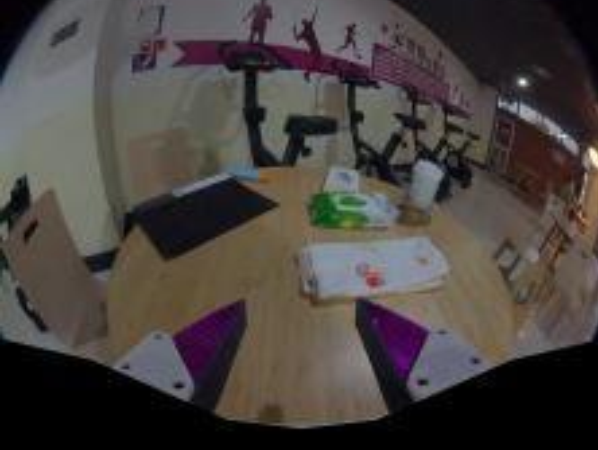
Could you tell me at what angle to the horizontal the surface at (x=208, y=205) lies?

4°

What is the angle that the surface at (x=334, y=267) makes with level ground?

6°

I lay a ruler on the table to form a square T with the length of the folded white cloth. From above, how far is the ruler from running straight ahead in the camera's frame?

10°

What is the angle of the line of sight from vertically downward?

57°

